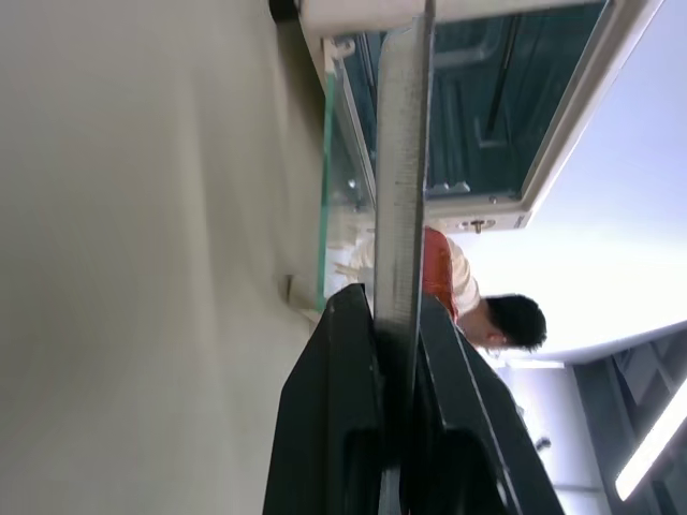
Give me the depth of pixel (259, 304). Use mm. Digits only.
189
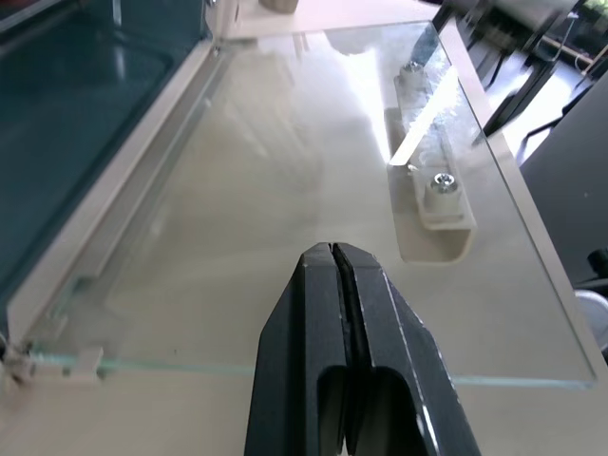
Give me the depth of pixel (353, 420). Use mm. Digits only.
64
